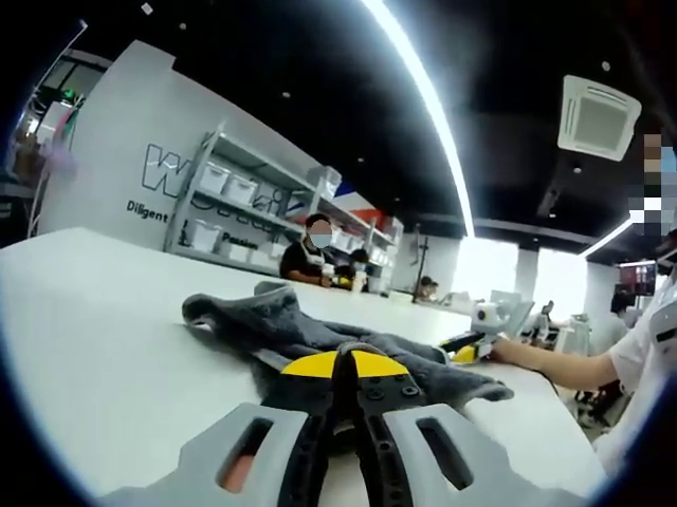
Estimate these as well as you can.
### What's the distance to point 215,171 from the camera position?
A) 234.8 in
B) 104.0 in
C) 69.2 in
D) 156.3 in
C

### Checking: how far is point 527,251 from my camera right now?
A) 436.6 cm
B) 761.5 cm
A

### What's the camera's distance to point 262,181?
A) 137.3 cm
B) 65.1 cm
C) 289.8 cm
C

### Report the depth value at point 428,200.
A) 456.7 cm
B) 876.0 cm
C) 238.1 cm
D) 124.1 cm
A

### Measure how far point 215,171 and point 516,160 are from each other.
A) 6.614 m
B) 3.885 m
B

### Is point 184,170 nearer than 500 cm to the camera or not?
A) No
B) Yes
B

